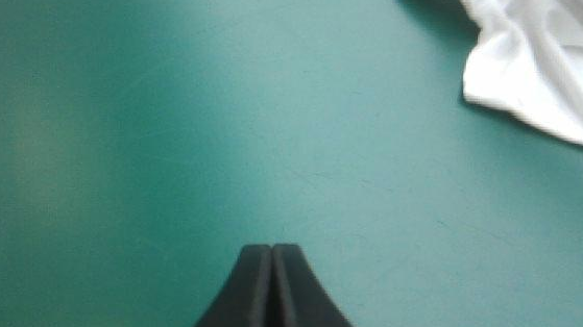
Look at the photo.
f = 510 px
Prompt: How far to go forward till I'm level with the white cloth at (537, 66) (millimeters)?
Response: About 304 millimeters, forward only.

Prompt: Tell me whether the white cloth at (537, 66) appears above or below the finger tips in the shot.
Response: In the shot, the white cloth at (537, 66) is above the finger tips.

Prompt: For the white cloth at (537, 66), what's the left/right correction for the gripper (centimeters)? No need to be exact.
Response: 21 centimeters right or so.

